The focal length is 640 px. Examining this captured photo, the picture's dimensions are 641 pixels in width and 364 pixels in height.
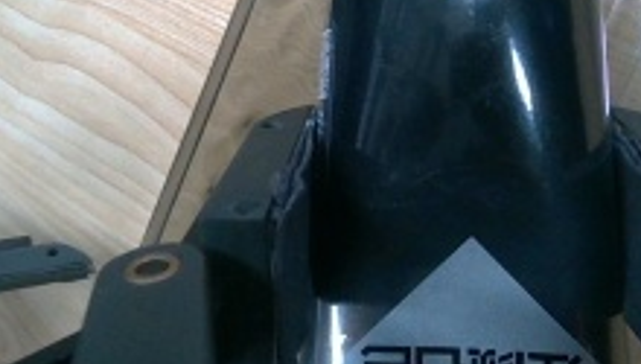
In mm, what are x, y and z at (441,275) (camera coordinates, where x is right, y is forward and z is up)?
(15, 78, -11)

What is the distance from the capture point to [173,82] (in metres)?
0.23

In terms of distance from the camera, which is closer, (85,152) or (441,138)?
(441,138)

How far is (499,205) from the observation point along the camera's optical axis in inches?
3.05

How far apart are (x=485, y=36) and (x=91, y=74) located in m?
0.21

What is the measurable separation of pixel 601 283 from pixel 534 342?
0.01 m

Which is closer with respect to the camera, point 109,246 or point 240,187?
point 240,187

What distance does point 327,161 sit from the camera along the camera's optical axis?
0.09 metres

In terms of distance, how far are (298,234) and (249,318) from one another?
12 mm

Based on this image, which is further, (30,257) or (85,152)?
(85,152)

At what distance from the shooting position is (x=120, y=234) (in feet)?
0.82

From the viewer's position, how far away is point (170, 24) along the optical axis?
23.5 cm

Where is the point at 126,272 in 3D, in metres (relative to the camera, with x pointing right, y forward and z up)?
(-0.020, 0.071, -0.009)

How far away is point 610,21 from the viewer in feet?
0.50

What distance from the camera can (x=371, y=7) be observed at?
0.269 feet

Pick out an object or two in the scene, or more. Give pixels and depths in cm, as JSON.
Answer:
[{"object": "grey diamond label", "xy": [473, 353], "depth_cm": 7.6}, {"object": "glossy black bottle", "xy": [458, 120], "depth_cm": 7.9}]

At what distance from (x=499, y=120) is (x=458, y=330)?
0.086 feet

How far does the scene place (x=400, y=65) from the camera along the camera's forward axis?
0.08m
